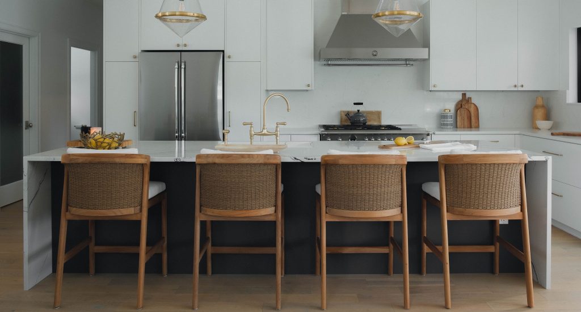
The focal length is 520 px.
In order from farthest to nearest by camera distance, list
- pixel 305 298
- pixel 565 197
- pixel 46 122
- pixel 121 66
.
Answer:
pixel 46 122 > pixel 121 66 > pixel 565 197 > pixel 305 298

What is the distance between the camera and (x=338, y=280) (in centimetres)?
330

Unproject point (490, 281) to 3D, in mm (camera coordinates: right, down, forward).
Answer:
(1261, 792, 3279)

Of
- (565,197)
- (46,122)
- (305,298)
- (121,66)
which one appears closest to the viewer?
(305,298)

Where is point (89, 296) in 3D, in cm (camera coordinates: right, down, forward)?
(-116, 82, 302)

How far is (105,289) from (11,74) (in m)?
3.63

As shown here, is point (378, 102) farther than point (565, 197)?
Yes

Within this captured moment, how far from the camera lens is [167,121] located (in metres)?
5.24

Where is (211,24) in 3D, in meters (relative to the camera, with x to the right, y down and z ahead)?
(-0.81, -1.34, 5.32)

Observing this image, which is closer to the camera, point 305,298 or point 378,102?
point 305,298

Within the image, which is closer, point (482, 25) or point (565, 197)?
point (565, 197)

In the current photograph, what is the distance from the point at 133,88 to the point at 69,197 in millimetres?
2713

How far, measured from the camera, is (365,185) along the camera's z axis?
8.93 ft

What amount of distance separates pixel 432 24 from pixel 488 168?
3159mm

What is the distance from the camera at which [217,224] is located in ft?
11.0

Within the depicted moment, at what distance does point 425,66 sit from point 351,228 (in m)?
2.98

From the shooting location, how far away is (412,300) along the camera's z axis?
9.75ft

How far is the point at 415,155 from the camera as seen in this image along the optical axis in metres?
3.02

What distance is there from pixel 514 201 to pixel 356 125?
2.88 metres

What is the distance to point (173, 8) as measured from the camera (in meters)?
3.12

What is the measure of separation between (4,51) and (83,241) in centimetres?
339

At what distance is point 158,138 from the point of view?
5.25 m

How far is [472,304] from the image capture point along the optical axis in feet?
9.59
